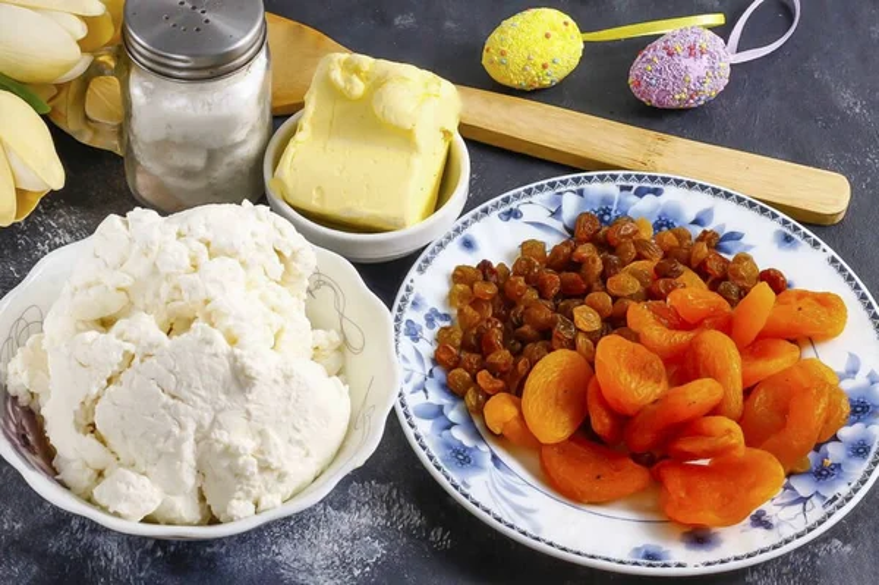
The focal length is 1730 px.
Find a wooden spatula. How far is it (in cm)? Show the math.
Location: (585, 138)
Edges: (273, 59), (848, 200)
Size in the image = √((848 − 273)² + (200 − 59)²) = 592 px
Physical size ≈ 29.5 cm
Distance = focal length × physical size ÷ size in the image = 1730 × 29.5 ÷ 592 = 86.2 cm
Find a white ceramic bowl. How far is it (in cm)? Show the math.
Location: (384, 239)
Edges: (268, 200), (460, 213)
Size in the image = √((460 − 268)² + (213 − 200)²) = 192 px
Physical size ≈ 8.8 cm
Distance = focal length × physical size ÷ size in the image = 1730 × 8.8 ÷ 192 = 79.3 cm
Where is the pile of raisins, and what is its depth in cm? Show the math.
Location: (573, 298)
Edges: (435, 354), (746, 254)
Size in the image = √((746 − 435)² + (354 − 254)²) = 327 px
Physical size ≈ 14.7 cm
Distance = focal length × physical size ÷ size in the image = 1730 × 14.7 ÷ 327 = 77.8 cm
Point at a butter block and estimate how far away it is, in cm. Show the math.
Location: (369, 144)
Edges: (312, 214), (428, 72)
Size in the image = √((428 − 312)² + (214 − 72)²) = 183 px
Physical size ≈ 8.4 cm
Distance = focal length × physical size ÷ size in the image = 1730 × 8.4 ÷ 183 = 79.4 cm
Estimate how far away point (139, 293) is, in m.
0.670
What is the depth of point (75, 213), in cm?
82.5
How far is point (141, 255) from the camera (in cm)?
67.0
